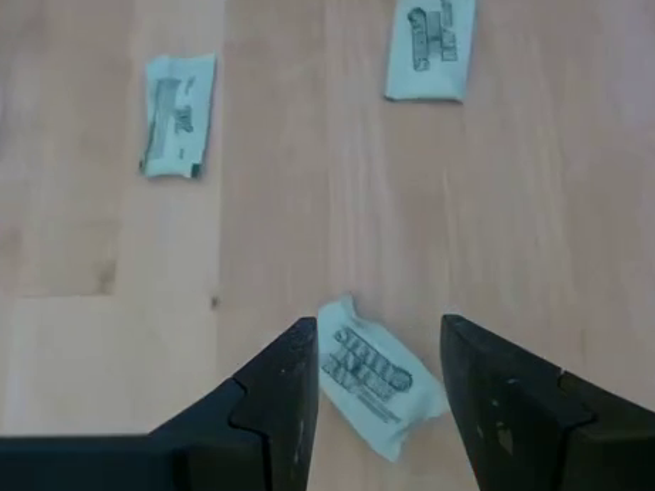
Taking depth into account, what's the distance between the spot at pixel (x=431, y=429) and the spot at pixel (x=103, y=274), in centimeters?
about 14.6 cm

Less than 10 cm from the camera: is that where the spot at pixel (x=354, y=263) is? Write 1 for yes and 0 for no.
0

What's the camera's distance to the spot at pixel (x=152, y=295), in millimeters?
about 190 mm

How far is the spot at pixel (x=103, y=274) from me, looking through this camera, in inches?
about 7.7 in

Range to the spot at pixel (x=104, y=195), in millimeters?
about 204 mm

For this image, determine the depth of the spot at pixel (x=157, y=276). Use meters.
about 0.192 m

